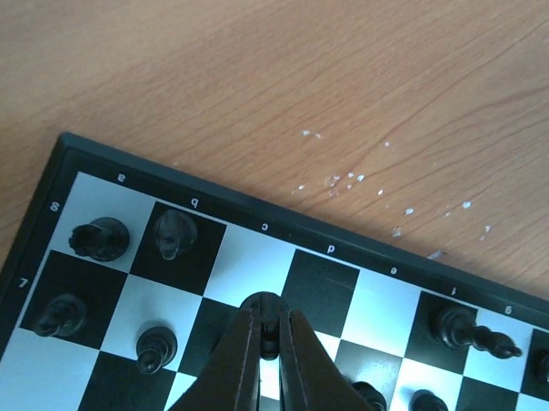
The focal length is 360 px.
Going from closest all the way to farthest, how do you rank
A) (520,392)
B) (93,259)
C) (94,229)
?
(94,229) → (93,259) → (520,392)

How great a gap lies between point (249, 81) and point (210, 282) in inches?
3.92

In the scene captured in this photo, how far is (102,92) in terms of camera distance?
163 millimetres

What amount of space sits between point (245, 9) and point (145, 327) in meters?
0.158

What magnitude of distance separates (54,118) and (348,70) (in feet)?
0.477

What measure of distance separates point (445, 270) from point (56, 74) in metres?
0.204

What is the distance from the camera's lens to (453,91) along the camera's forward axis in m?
0.199

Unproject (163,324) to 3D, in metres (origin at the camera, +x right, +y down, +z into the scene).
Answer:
(-0.045, 0.049, 0.144)

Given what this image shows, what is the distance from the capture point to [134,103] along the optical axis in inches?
6.50

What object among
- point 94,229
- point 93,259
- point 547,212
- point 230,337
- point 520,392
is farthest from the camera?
point 547,212

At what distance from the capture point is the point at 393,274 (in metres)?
0.164

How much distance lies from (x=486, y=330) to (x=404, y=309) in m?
0.033

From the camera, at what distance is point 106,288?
0.141m

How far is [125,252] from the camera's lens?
0.143m

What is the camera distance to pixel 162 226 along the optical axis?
0.123 meters

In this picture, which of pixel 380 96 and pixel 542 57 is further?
pixel 542 57

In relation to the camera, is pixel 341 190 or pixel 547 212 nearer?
pixel 341 190

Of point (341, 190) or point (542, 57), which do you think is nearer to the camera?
point (341, 190)

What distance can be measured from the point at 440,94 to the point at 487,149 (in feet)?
0.133

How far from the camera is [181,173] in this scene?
152 mm

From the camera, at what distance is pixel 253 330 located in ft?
0.269

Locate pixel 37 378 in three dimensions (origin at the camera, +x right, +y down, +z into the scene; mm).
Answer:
(-91, 67, 133)

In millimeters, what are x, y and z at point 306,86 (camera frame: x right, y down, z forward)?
(17, -61, 182)
